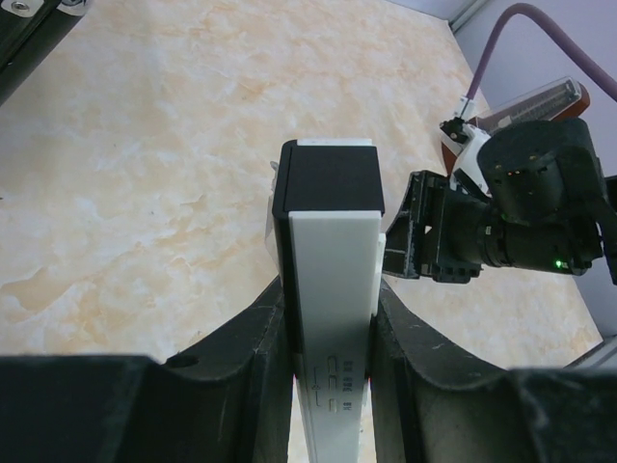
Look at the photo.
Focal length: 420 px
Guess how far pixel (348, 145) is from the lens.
100mm
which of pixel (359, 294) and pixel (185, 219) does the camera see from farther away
pixel (185, 219)
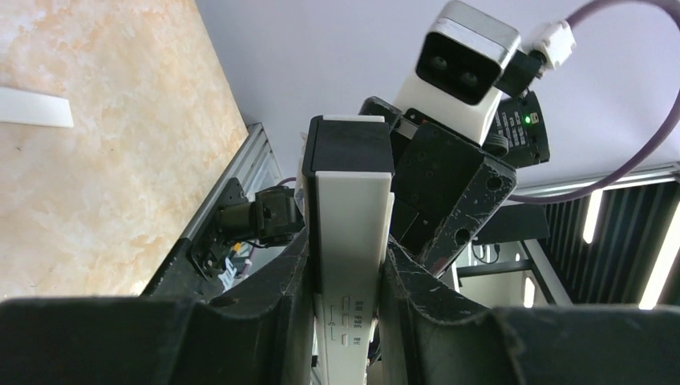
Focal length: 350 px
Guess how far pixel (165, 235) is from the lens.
440mm
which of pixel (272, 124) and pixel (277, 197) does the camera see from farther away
pixel (272, 124)
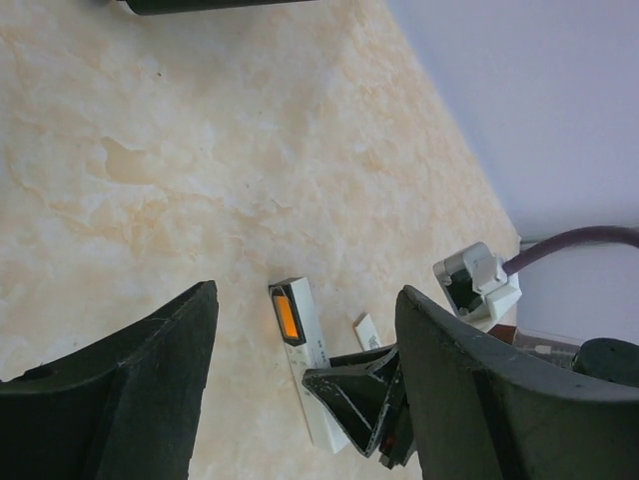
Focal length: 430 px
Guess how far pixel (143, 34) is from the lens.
305mm
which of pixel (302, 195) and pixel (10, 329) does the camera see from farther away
pixel (302, 195)
